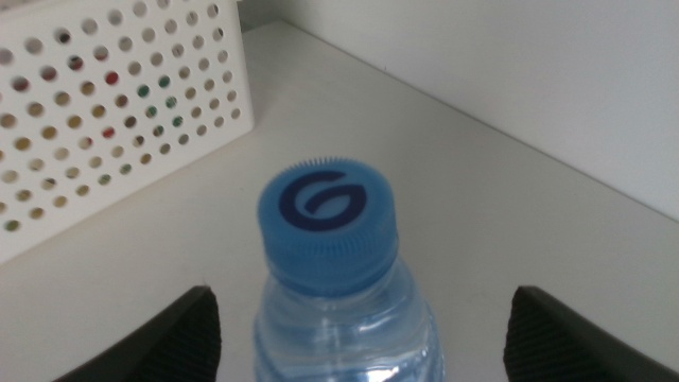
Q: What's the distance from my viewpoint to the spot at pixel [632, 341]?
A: 256mm.
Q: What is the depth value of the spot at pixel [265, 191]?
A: 363mm.
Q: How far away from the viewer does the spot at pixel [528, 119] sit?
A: 359mm.
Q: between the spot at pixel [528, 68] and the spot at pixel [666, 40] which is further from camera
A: The spot at pixel [528, 68].
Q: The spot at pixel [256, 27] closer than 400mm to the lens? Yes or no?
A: No.
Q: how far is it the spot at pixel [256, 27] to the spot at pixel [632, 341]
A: 506mm.
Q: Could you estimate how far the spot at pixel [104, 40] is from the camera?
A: 291mm.
